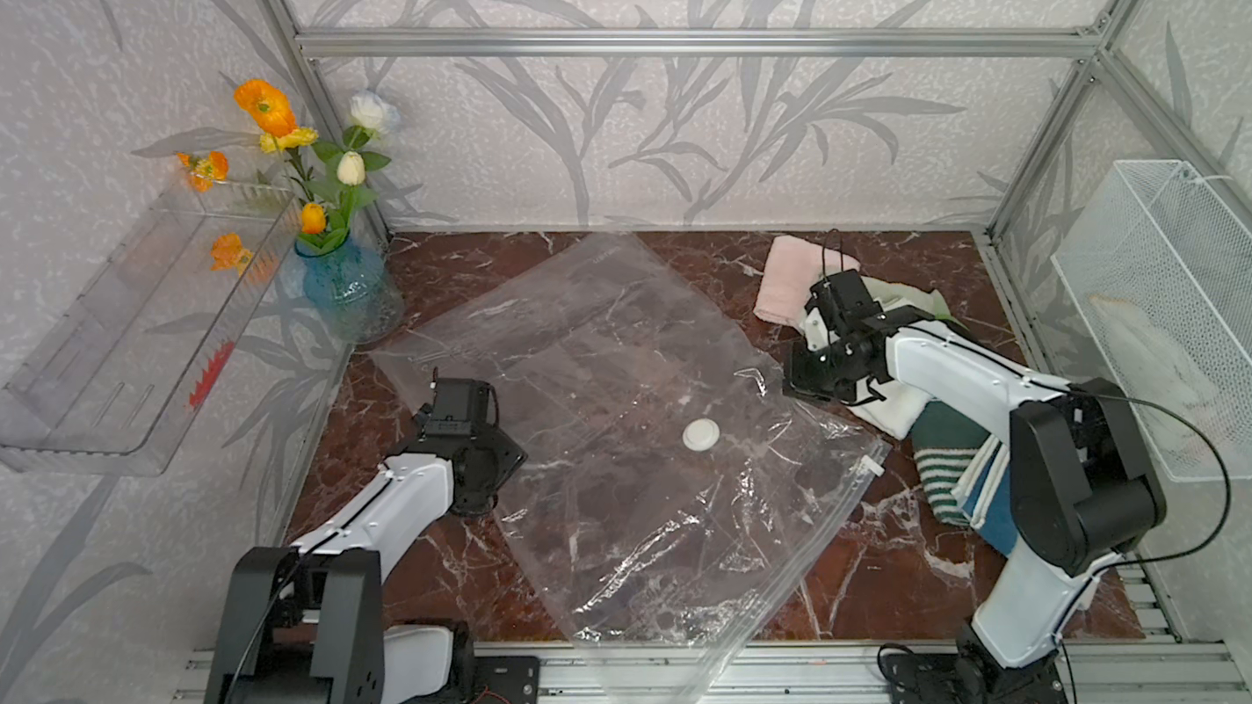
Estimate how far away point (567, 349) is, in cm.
107.0
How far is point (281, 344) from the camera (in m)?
0.966
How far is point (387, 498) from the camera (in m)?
0.543
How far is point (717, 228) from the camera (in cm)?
126.1
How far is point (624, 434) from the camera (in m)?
0.967
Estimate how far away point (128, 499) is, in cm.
69.5
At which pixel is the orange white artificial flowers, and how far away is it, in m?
(333, 172), 0.911 m
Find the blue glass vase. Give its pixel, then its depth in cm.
(347, 286), 98.6 cm
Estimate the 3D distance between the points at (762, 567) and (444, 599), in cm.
40.8
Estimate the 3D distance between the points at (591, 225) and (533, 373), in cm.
35.8
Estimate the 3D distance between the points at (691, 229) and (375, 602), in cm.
91.0
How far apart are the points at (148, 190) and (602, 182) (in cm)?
66.8
